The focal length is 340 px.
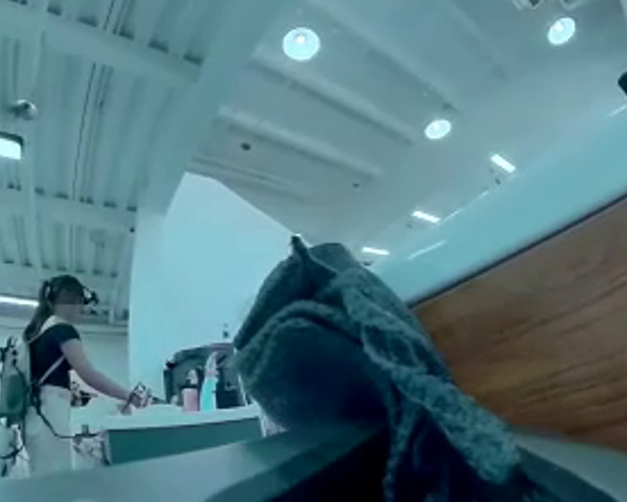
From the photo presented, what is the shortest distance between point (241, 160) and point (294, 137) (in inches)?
48.40

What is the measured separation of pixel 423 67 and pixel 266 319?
692.8 cm

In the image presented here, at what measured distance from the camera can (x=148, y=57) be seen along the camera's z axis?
6.645 ft

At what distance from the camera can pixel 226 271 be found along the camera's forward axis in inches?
160.61

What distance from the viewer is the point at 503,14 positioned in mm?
4509

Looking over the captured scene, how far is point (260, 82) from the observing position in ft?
19.259

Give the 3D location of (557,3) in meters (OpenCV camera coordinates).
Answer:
(3.550, -4.025, 3.734)

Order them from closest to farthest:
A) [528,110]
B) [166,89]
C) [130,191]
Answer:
[166,89], [130,191], [528,110]

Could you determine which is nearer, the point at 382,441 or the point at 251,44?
the point at 382,441

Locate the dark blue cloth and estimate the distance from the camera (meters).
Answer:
(371, 360), 0.093 meters

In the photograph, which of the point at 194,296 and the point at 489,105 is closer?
the point at 194,296

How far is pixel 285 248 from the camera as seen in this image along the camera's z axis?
16.154 feet

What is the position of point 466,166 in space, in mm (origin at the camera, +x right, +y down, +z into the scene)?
(3243, -1862, 6765)

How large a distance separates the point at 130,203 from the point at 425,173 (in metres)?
6.191

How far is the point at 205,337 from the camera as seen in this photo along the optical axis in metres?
3.500

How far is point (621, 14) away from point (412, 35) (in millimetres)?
3798

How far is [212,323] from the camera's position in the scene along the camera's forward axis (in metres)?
3.631

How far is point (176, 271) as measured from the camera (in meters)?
3.650
